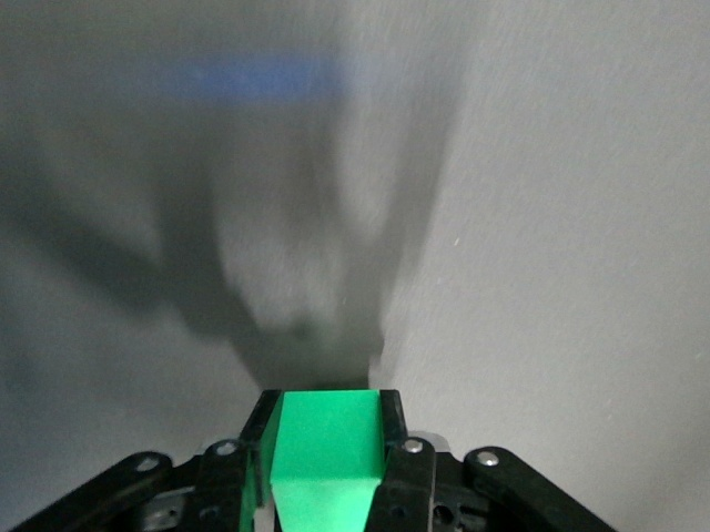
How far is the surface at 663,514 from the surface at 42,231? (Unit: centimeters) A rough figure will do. approximately 36 cm
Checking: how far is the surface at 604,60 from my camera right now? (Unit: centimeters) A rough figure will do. approximately 12 cm
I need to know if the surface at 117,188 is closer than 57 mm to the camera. no
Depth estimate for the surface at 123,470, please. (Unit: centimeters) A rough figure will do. approximately 11 cm
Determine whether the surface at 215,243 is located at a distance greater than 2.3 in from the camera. yes
